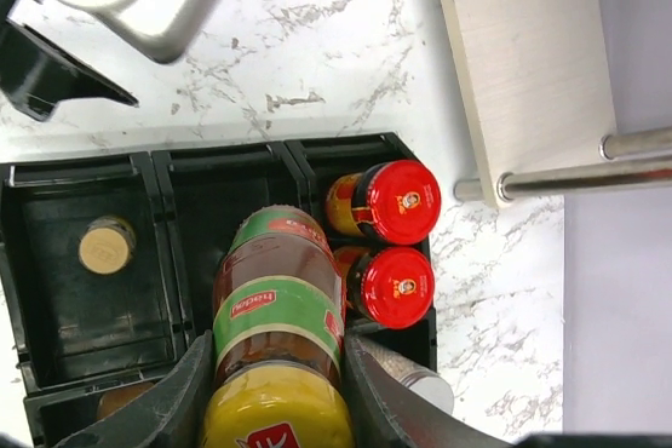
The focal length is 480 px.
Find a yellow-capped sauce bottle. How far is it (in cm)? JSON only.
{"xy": [279, 443], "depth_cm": 10.1}
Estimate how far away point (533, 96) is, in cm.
48.8
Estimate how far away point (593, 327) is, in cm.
61.2
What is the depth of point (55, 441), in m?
0.372
